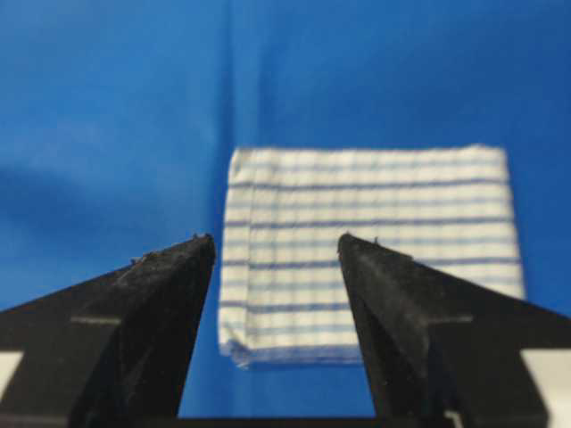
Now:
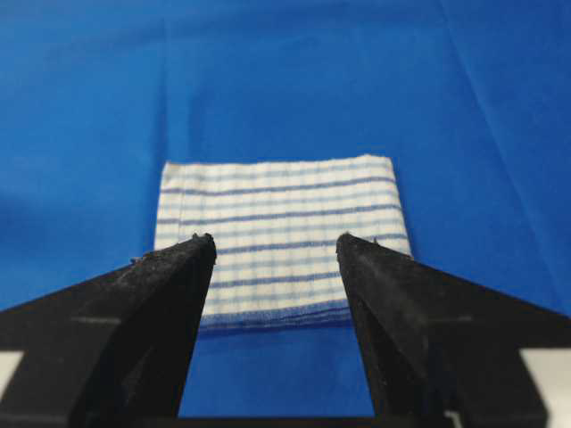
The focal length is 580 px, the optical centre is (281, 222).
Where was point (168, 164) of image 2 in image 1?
[237, 151]
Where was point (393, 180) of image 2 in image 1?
[506, 182]
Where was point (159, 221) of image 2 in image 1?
[227, 223]
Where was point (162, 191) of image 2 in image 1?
[231, 184]
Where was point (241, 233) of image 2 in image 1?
[320, 242]
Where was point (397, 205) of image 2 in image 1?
[510, 218]
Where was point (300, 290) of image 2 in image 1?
hidden
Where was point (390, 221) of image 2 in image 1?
[500, 239]
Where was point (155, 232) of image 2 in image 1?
[223, 236]
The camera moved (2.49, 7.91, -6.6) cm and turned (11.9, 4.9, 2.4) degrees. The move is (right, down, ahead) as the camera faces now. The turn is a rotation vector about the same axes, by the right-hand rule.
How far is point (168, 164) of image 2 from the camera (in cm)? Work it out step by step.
In image 1: (237, 151)
Lens distortion: small
Corrected for the turn = (237, 151) rotated by (-11.9, -4.9, -2.4) degrees = (186, 275)
Disparity in y = 275 - 164 = 111 px
Pixels from centre = 275 - 222 = 53 px
Depth = (focal length * move down - pixels from centre * move ahead) / disparity = (580 * 7.91 - 53 * (-6.6)) / 111 = (4587.8 - (-349.8)) / 111 = 4937.6 / 111 = 44.5 cm
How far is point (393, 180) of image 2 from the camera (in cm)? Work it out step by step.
In image 1: (506, 182)
Lens distortion: small
Corrected for the turn = (506, 182) rotated by (-11.9, -4.9, -2.4) degrees = (452, 294)
Disparity in y = 294 - 180 = 114 px
Pixels from centre = 294 - 222 = 72 px
Depth = (focal length * move down - pixels from centre * move ahead) / disparity = (580 * 7.91 - 72 * (-6.6)) / 114 = (4587.8 - (-475.2)) / 114 = 5063 / 114 = 44.4 cm
